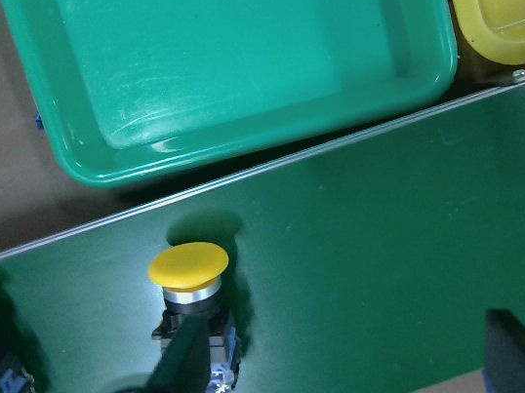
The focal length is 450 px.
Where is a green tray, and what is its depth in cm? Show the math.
Location: (181, 47)
Edges: (20, 55), (455, 55)
Size in pixels = 455 - 20 = 435 px
True size: about 25.5 cm
Depth = focal length * true size / size in pixels = 450 * 25.5 / 435 = 26.4 cm
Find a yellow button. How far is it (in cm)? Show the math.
Location: (189, 265)
Edges: (149, 273), (227, 258)
Size in pixels = sqrt((227 - 149)^2 + (273 - 258)^2) = 79 px
True size: about 3.9 cm
Depth = focal length * true size / size in pixels = 450 * 3.9 / 79 = 22.2 cm
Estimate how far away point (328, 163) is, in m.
0.238
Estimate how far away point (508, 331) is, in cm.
12.8
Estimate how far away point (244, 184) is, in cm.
23.8
